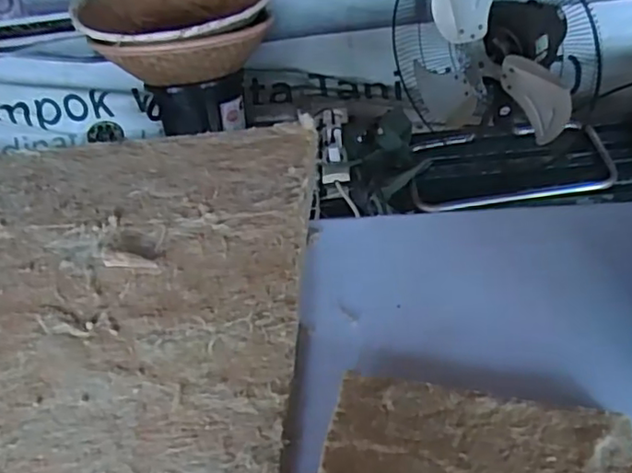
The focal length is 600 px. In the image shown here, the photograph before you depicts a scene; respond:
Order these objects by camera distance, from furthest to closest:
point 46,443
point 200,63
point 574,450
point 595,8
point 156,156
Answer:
point 595,8 → point 200,63 → point 156,156 → point 46,443 → point 574,450

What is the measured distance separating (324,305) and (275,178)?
0.601 feet

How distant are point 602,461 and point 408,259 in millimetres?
275

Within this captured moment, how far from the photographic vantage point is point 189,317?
0.618 m

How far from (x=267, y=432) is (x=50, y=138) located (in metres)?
1.532

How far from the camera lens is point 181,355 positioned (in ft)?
1.934

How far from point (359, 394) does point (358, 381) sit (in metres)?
0.013

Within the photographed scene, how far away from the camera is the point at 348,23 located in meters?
1.513

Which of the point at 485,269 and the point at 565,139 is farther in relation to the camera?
the point at 565,139

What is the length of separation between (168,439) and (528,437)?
313mm

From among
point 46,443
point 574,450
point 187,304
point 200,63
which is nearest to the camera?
point 574,450

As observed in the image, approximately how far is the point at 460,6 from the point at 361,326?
0.709m

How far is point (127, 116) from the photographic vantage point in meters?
1.673

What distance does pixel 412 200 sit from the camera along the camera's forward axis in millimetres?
1279

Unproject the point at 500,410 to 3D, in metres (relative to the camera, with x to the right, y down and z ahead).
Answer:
(0.156, 0.148, 0.498)

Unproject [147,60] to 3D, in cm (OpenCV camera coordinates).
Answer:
(-34.7, -36.4, 126.3)

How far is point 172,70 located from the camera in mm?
1282

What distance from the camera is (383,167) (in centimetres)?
130.1

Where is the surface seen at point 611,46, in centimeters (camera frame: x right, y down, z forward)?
(73.5, -47.2, 148.8)

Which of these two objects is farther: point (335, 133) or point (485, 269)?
point (335, 133)

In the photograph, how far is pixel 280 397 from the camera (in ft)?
1.789

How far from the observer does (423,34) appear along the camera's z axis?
1.250 meters

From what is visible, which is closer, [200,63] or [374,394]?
[374,394]
